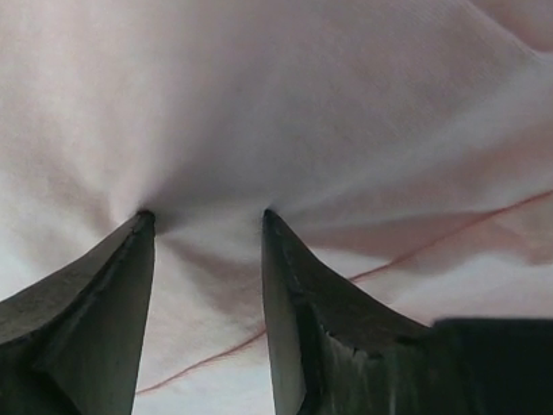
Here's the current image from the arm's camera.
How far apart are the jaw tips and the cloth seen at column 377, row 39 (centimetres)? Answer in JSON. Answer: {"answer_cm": 6.7}
